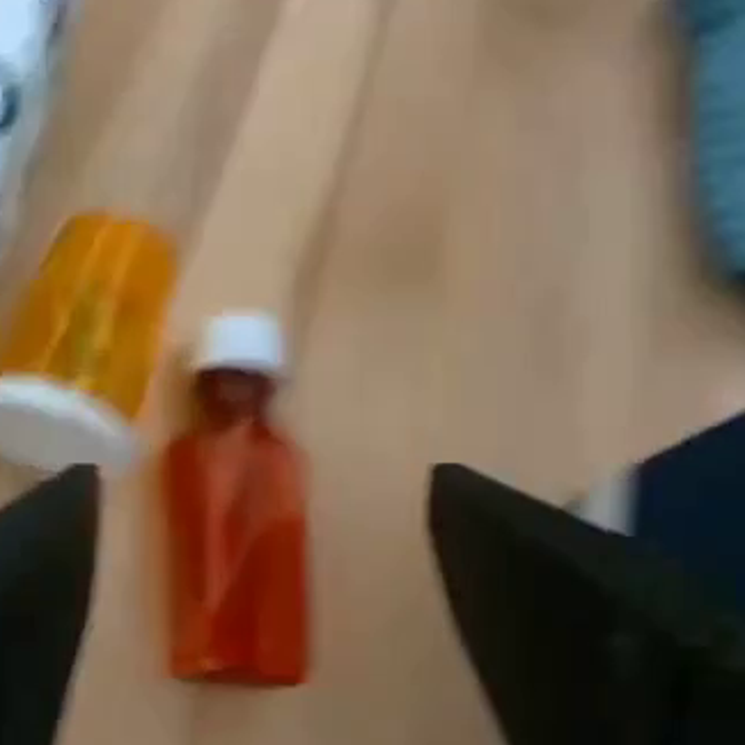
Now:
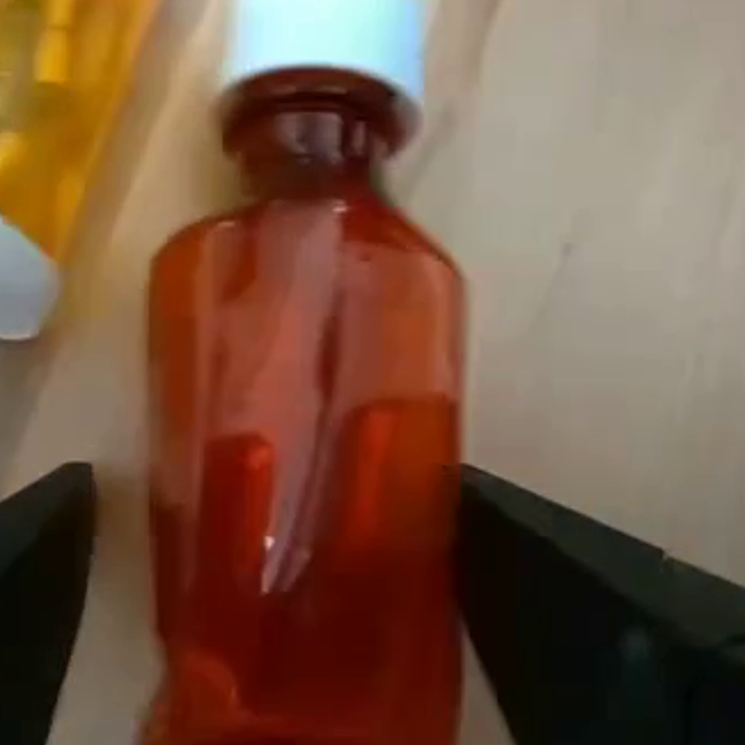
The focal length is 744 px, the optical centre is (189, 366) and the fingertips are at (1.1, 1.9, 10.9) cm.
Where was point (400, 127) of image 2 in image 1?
[273, 387]
